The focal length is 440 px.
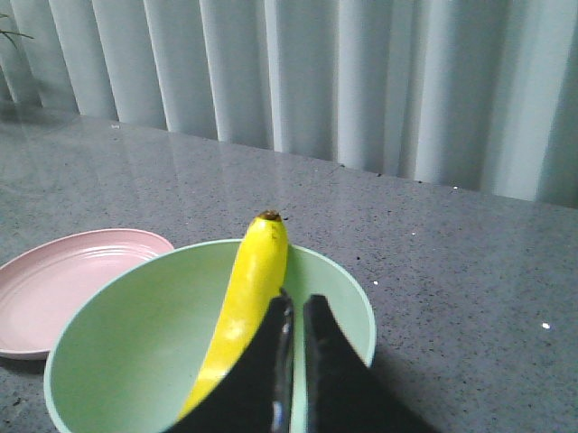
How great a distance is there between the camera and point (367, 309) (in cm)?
27.7

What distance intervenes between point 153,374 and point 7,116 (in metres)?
1.122

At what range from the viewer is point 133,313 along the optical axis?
1.069 feet

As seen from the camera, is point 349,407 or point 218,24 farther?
point 218,24

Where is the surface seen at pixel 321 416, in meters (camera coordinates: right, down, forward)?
(0.004, 0.031, 0.065)

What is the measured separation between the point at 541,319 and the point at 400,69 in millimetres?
388

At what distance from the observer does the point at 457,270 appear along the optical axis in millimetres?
468

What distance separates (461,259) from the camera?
1.589ft

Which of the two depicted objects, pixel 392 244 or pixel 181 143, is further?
pixel 181 143

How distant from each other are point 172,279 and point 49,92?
3.557 feet

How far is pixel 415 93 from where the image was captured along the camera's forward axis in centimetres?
63.7

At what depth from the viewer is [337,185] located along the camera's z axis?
0.674 m

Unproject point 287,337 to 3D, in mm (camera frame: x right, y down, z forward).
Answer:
(-1, 27, 90)

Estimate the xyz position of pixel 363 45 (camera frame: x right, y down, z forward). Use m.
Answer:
(0.102, -0.232, 0.636)

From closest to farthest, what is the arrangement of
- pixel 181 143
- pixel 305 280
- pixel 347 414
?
pixel 347 414 → pixel 305 280 → pixel 181 143

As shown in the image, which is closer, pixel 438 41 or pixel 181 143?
pixel 438 41

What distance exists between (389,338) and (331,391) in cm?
33.6

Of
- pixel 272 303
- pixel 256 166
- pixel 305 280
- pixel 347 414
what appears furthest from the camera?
pixel 256 166

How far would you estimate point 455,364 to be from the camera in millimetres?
357

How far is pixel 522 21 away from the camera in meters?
0.532

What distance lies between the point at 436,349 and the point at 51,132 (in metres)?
0.969

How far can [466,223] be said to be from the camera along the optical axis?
552 millimetres

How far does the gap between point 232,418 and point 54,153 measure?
94.7cm
